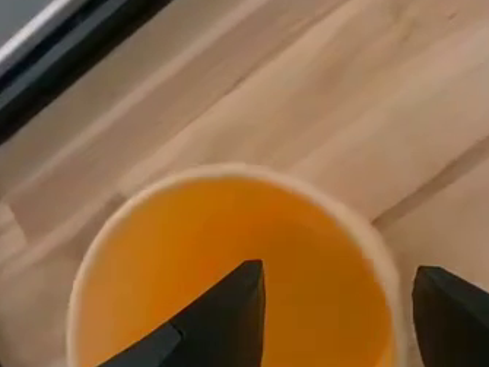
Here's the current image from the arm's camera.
**Question:** Work out where to send the fingers, relative to themselves, to reach the orange cup at pixel (342,334).
Options: right by 1.0 cm / up by 7.1 cm / forward by 7.8 cm | right by 1.0 cm / down by 7.1 cm / forward by 7.8 cm
**Answer:** right by 1.0 cm / down by 7.1 cm / forward by 7.8 cm

